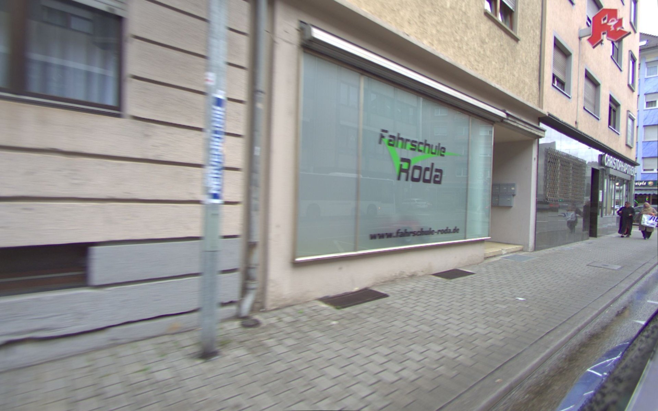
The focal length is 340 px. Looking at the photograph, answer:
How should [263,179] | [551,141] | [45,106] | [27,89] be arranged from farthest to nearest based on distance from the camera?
1. [551,141]
2. [263,179]
3. [27,89]
4. [45,106]

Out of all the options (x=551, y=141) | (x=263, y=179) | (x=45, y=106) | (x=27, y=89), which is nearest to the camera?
(x=45, y=106)

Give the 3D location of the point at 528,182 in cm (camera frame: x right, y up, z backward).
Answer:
(576, 53, -961)

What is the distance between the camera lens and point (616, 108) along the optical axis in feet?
55.8

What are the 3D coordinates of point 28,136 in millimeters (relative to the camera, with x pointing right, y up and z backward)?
(-2272, 479, -2613)

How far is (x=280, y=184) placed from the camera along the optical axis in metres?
4.14

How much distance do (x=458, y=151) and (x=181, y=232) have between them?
540cm

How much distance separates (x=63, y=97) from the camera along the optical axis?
327 centimetres

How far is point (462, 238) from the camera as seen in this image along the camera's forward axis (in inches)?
273

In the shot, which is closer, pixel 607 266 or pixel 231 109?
pixel 231 109

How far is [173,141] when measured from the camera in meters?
3.31

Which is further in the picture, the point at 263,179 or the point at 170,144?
the point at 263,179

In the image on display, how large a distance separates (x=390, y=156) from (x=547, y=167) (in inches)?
273

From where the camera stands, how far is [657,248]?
1094 centimetres

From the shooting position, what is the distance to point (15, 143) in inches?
101

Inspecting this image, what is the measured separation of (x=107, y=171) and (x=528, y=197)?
400 inches

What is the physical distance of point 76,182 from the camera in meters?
2.81

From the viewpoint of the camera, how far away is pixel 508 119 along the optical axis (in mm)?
7751

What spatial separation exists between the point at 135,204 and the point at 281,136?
1.75 meters

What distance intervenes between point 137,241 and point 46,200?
0.76 meters

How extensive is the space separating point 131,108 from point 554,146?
36.5 feet

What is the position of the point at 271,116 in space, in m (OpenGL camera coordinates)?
(-0.63, 0.99, -4.08)
